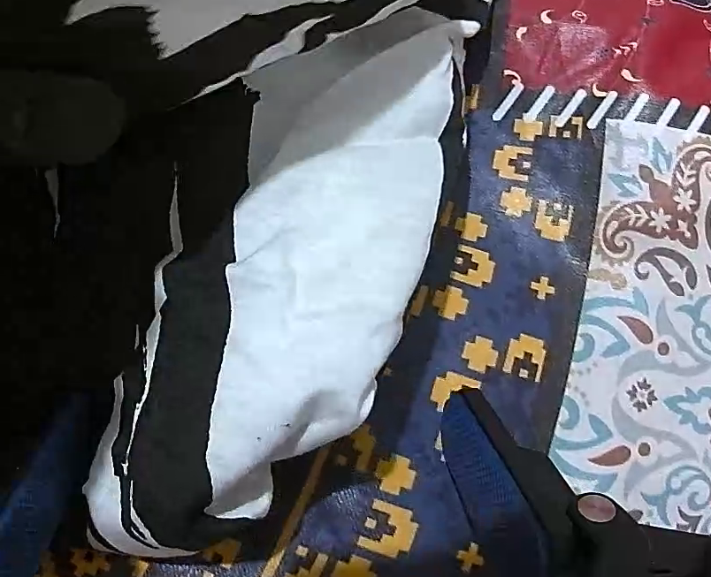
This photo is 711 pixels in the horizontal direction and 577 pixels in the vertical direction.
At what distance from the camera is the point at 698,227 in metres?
0.133

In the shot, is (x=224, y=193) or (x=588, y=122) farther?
(x=588, y=122)

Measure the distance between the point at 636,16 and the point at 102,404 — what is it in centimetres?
19.6

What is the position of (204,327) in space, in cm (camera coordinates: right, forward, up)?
(-2.8, 9.9, -0.7)

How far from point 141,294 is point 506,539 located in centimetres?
8.5

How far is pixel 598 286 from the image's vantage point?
0.141 meters

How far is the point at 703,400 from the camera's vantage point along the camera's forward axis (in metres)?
0.123

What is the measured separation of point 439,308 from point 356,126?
5.4cm

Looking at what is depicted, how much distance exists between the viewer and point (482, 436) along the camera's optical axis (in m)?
0.098

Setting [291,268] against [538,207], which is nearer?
[291,268]

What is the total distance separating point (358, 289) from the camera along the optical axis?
10.3 centimetres

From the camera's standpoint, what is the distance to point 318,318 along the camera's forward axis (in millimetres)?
99

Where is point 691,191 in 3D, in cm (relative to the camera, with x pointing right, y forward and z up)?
(9.9, 13.5, 2.6)

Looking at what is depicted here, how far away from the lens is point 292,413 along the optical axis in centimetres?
9.3

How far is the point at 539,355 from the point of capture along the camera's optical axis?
0.137 m

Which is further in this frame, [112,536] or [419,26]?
[419,26]

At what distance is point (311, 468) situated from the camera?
120mm

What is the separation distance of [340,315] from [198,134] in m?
0.050

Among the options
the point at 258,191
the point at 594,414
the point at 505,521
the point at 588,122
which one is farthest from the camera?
the point at 588,122

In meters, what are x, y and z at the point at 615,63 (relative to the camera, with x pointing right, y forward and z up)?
(0.086, 0.150, 0.069)

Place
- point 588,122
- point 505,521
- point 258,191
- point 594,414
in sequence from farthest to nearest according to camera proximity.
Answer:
point 588,122
point 594,414
point 258,191
point 505,521

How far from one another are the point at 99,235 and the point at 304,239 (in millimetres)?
45

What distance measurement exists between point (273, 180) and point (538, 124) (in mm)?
91
